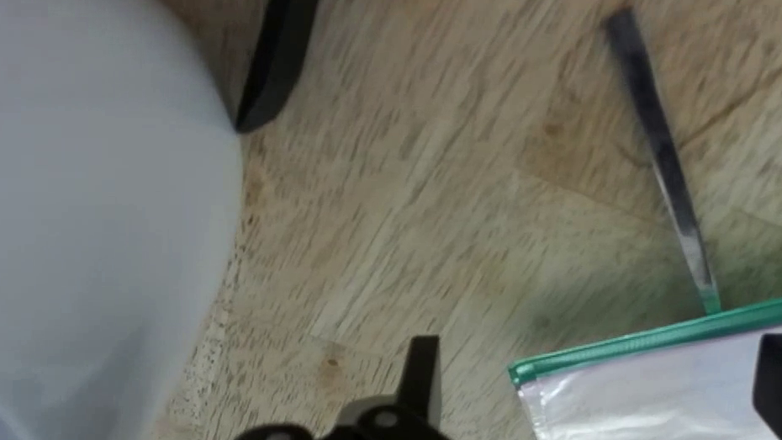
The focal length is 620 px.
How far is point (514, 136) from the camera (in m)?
0.164
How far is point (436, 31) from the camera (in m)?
0.149
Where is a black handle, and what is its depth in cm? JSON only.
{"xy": [281, 56], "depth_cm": 14.3}
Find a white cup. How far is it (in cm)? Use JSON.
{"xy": [101, 145], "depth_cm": 9.6}
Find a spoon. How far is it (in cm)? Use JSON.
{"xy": [666, 156], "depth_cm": 16.4}
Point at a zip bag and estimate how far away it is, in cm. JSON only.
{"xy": [663, 405], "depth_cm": 21.7}
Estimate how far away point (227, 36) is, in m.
0.149
